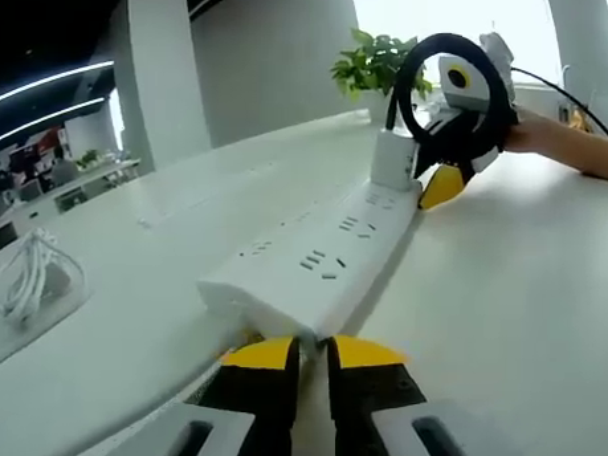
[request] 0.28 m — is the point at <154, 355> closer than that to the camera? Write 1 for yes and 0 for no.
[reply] 1
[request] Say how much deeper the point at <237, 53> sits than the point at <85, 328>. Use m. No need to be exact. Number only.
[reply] 2.93
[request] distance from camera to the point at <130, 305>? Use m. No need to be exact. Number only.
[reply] 0.20
